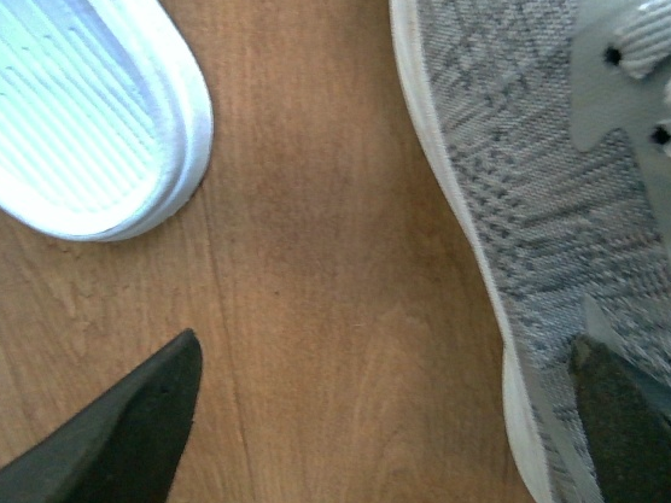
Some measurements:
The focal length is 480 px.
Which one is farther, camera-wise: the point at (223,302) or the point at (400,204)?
the point at (223,302)

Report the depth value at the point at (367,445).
19.3 cm

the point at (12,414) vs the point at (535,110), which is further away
the point at (12,414)

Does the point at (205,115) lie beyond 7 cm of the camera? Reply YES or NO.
YES

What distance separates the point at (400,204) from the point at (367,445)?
10.1 cm

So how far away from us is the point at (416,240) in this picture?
15.7 cm

